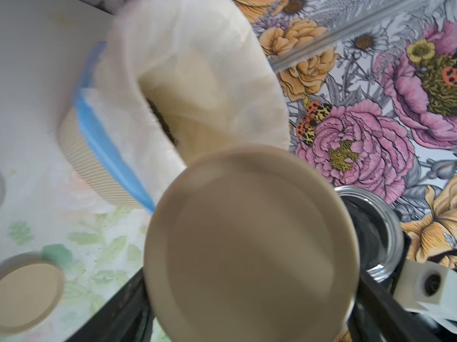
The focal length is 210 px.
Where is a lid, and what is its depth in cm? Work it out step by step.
Position in the image: (20, 298)
Endpoints: (6, 273), (36, 325)
Size in the image = √((36 − 6)² + (325 − 273)²) = 60 px
Actual size ≈ 8.0 cm
Depth = focal length × actual size ÷ size in the image = 210 × 8.0 ÷ 60 = 28.0 cm
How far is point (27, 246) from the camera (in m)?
0.307
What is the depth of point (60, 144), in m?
0.349
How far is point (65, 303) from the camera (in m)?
0.329
